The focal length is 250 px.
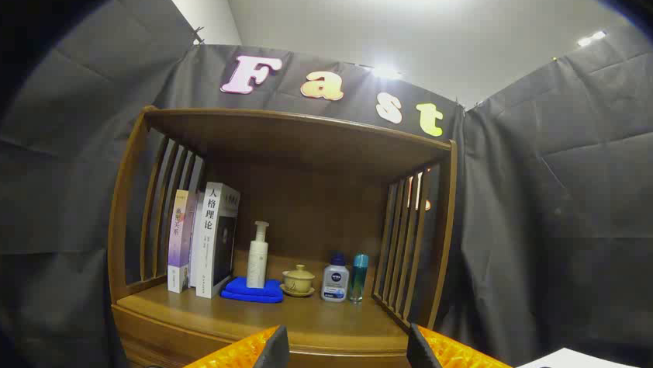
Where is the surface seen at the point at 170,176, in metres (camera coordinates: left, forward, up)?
(0.345, 0.487, 0.036)

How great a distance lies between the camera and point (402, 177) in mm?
604

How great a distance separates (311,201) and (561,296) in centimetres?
91.5

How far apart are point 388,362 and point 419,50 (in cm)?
188.1

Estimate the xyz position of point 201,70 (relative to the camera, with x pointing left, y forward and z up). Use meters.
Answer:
(0.653, 1.072, 0.705)

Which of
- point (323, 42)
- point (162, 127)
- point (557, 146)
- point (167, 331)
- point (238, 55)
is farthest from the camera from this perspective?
point (323, 42)

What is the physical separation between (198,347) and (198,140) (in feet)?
1.476

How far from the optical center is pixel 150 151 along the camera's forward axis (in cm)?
85.2

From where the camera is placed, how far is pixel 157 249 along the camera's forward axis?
44.1cm

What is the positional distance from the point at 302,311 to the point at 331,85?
4.079 ft

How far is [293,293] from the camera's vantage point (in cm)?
54.1

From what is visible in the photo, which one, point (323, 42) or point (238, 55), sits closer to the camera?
point (238, 55)

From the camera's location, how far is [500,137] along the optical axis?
1.118 meters

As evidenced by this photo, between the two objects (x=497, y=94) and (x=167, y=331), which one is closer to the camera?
(x=167, y=331)

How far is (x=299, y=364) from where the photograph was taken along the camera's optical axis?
10.51 inches

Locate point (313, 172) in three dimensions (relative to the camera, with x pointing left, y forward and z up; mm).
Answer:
(36, 712, 37)

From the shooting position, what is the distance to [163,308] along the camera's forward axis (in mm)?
325

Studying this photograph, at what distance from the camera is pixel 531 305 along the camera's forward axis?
60.4 cm

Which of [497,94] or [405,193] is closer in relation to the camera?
[405,193]

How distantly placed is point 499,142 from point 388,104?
65.6 cm

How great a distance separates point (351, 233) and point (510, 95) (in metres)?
1.308

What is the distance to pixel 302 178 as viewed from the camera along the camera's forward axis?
706 mm

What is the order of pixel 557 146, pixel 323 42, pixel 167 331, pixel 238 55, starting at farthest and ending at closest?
pixel 323 42, pixel 238 55, pixel 557 146, pixel 167 331
